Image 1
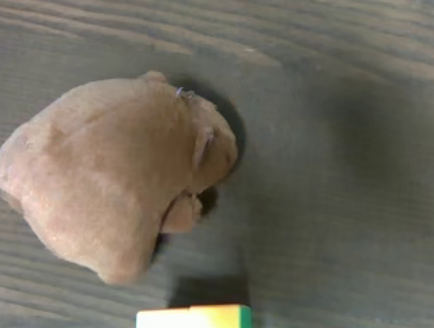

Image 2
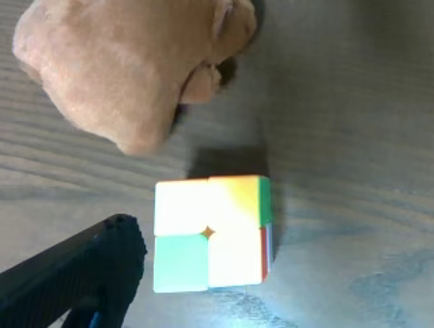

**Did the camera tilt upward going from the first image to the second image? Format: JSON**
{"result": "no"}

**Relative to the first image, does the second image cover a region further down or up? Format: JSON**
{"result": "down"}

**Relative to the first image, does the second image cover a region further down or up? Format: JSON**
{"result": "down"}

